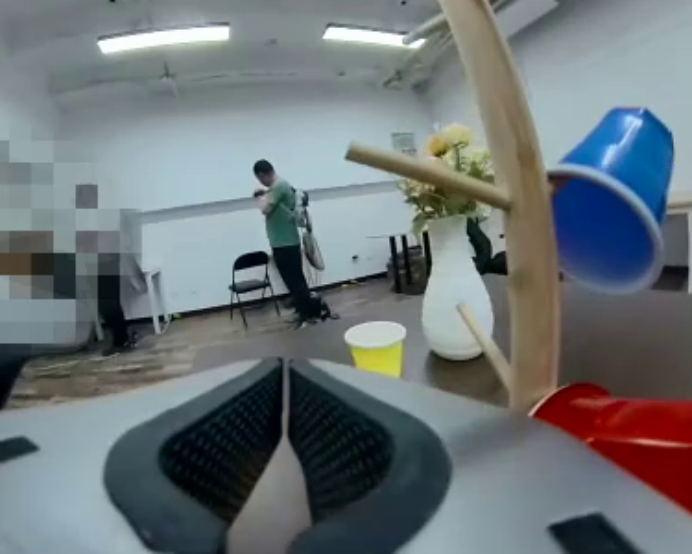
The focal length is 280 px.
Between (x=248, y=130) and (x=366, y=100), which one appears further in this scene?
(x=366, y=100)

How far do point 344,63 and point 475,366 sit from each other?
3970mm

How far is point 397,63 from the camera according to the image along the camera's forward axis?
326.1cm

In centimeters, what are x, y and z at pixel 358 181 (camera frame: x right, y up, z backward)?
(21.2, 133.5, -383.6)

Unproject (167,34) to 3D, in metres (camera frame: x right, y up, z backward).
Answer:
(-1.388, 1.929, -1.402)

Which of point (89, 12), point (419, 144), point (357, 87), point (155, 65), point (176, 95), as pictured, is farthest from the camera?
point (419, 144)

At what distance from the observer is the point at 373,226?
13.409 ft

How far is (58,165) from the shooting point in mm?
2099

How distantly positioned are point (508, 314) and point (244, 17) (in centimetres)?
323.1

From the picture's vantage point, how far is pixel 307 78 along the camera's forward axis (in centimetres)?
320.2

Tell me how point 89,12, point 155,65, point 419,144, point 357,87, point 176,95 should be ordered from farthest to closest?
point 419,144, point 357,87, point 176,95, point 155,65, point 89,12

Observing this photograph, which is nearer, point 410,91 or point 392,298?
point 392,298

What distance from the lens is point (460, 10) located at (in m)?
0.084

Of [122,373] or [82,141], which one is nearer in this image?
[122,373]

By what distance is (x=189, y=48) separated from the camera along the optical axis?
7.049ft

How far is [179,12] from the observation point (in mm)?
1556

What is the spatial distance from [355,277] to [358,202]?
1095 millimetres

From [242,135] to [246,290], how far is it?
2.001 meters

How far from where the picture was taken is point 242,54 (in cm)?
250.1

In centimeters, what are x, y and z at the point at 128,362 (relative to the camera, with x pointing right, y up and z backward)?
(-185.7, -85.1, -201.3)

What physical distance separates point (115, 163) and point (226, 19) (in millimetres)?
2215

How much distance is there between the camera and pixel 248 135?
10.262 feet

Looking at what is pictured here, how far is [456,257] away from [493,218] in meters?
3.768
